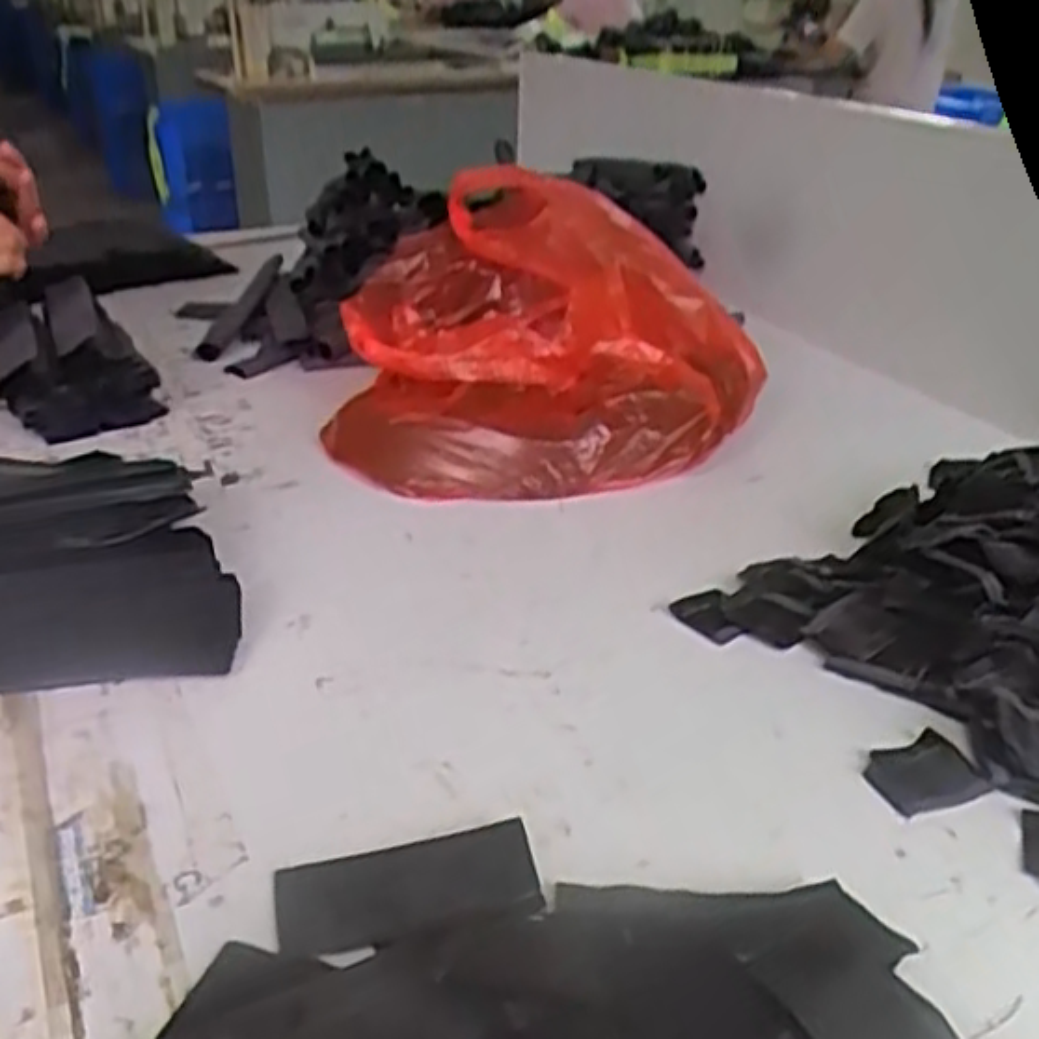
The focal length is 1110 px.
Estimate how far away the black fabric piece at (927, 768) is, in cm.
57.3
